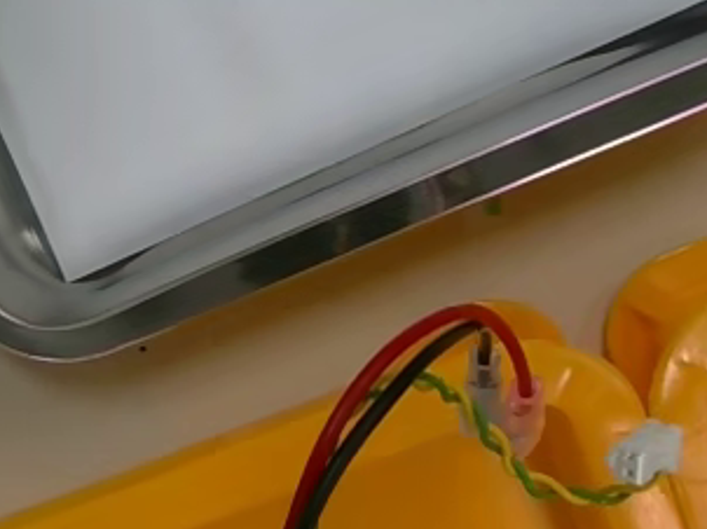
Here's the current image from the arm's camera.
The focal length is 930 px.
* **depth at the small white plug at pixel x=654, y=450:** 0.19 m.
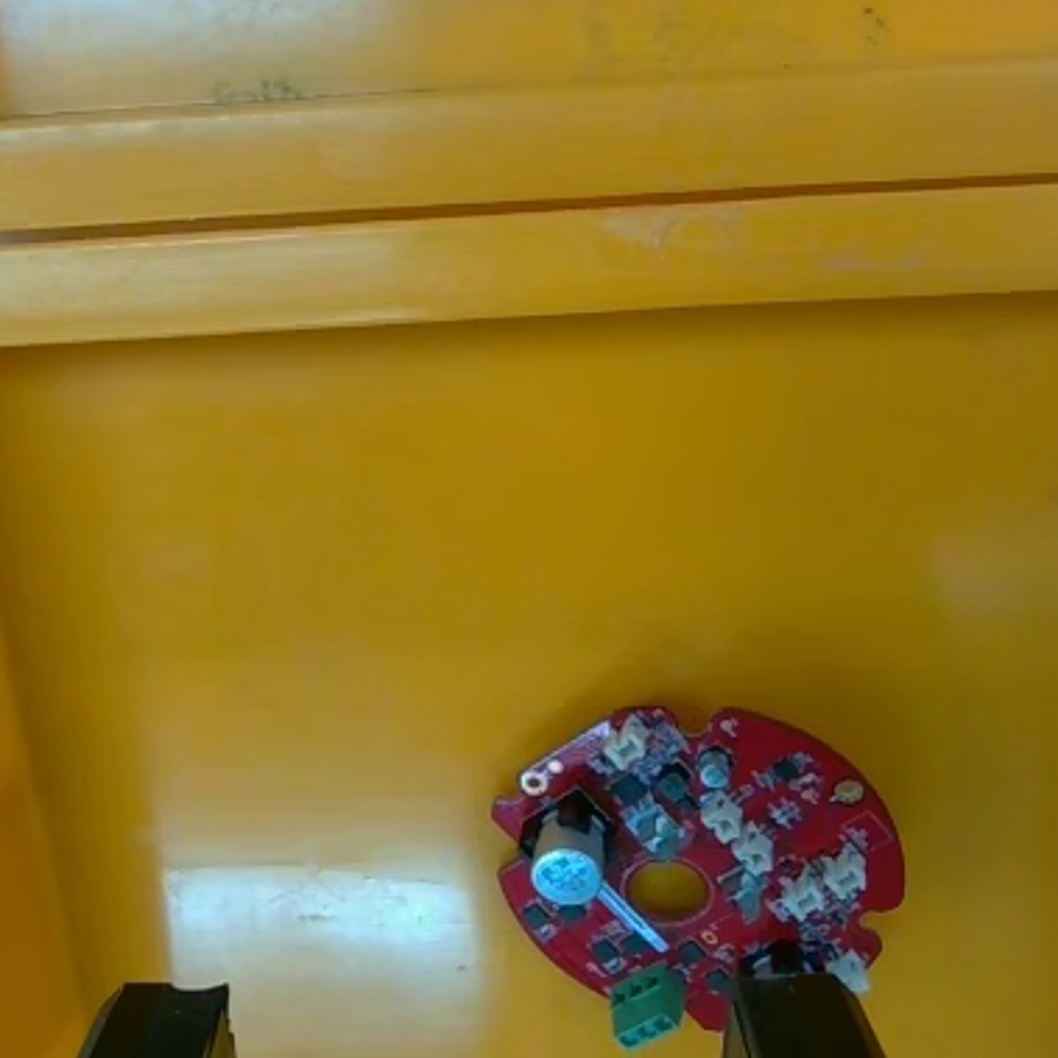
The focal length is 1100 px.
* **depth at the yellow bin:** 0.16 m.
